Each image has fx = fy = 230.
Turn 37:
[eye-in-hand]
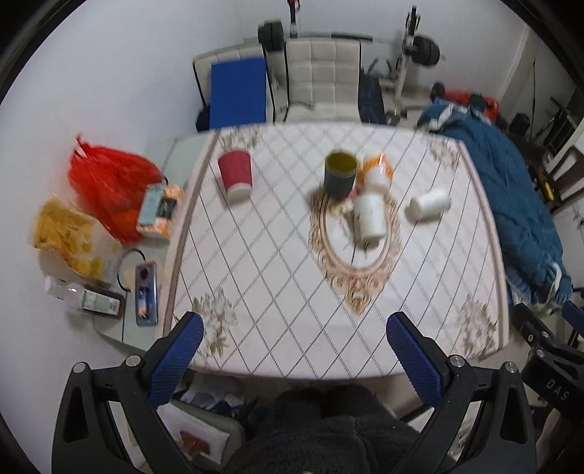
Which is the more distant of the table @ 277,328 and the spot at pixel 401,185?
the spot at pixel 401,185
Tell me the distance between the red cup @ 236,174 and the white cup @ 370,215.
32.0 cm
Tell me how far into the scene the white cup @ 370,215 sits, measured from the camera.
44.5 cm
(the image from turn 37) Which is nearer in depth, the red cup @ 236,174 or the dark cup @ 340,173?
the dark cup
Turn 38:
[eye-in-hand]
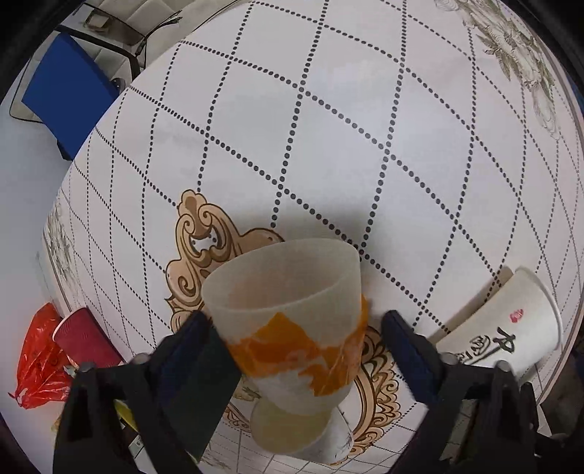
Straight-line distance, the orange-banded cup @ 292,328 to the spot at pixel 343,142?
10.7 cm
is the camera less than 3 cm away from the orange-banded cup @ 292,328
no
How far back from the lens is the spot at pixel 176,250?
16.4 cm
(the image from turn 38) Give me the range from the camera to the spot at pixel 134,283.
18.8 cm
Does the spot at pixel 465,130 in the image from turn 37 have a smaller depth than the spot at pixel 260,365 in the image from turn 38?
no
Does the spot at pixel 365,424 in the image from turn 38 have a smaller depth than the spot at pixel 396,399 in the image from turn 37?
yes
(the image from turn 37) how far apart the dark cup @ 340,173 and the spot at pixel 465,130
155.9 cm
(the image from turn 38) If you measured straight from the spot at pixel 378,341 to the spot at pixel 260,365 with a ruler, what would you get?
10.9 cm
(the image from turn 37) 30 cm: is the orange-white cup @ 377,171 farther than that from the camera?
yes
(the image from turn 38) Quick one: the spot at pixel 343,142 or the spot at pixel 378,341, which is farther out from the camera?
the spot at pixel 378,341
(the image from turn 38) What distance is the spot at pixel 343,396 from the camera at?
10.6 cm
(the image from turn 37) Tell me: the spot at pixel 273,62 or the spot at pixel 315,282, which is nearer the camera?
the spot at pixel 315,282
